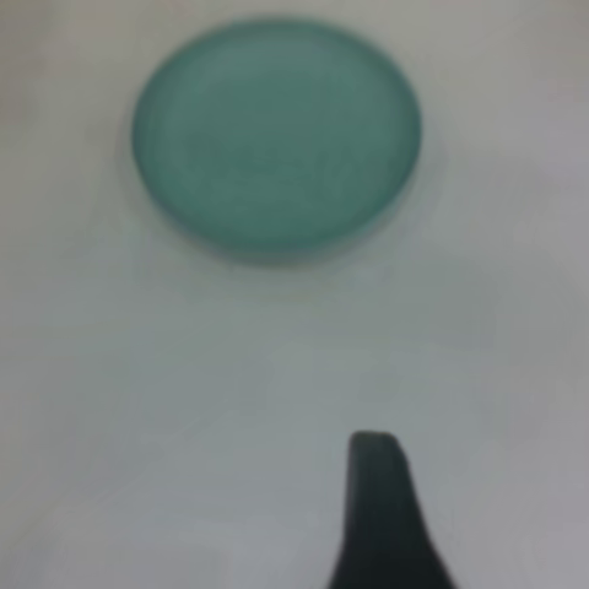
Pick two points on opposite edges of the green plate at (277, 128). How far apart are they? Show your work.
Real span ≈ 20.3 cm
Opposite edges: (133, 136), (420, 136)
Span in the image = 420 − 133 = 287 px
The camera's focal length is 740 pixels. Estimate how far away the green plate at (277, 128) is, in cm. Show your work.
Depth = focal length × real span / span in the image = 740 × 20.3 / 287 = 52.3 cm
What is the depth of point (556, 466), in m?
0.438
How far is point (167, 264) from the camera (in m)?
0.508
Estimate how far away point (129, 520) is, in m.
0.438
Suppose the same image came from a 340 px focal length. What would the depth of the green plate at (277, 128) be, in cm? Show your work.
Depth = focal length × real span / span in the image = 340 × 20.3 / 287 = 24.0 cm
